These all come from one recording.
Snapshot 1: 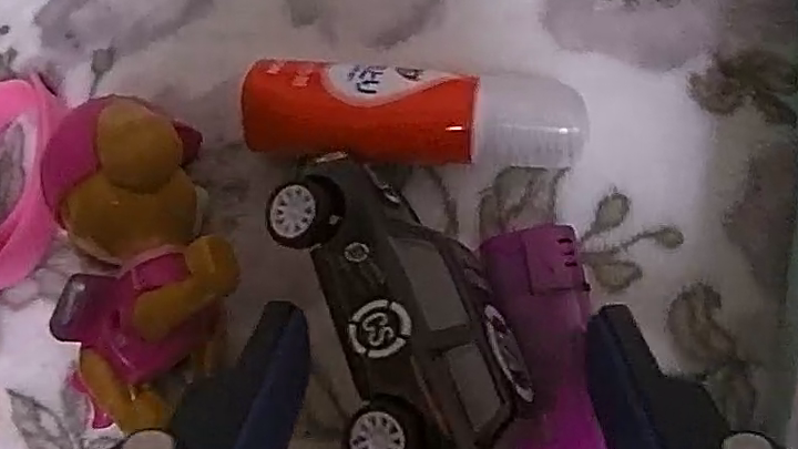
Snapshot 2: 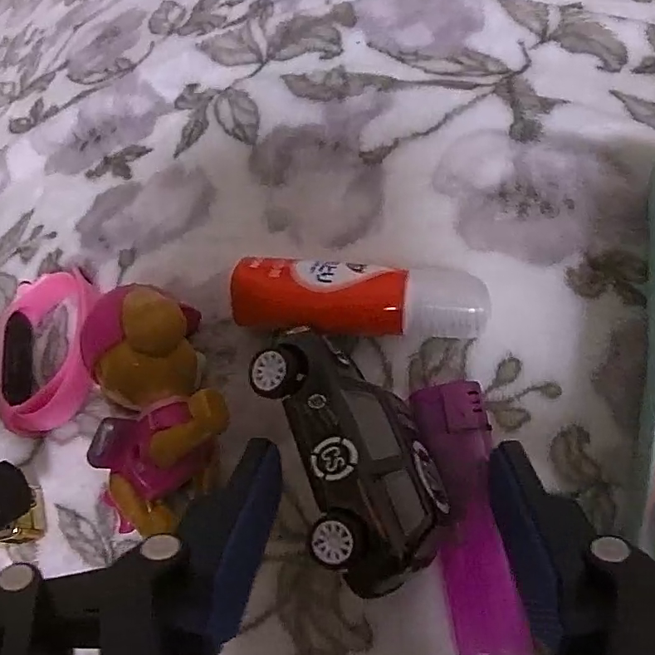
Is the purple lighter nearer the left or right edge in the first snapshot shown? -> Right
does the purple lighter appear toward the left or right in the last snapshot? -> Right
